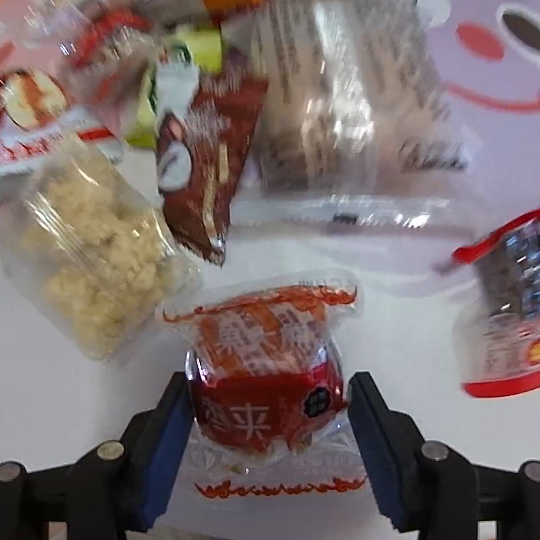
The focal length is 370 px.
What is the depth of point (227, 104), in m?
0.128
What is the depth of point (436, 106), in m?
0.116
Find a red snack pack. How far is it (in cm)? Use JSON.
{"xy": [264, 368], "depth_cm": 9.8}
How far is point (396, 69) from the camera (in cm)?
11.5
